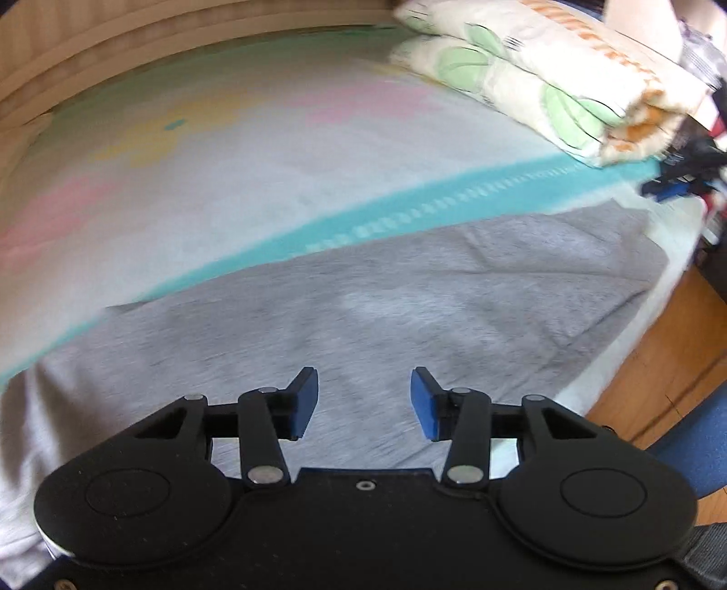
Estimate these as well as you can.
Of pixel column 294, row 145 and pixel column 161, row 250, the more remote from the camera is pixel column 294, row 145.
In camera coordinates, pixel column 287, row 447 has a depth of 205 millimetres.
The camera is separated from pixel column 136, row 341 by 233 millimetres.
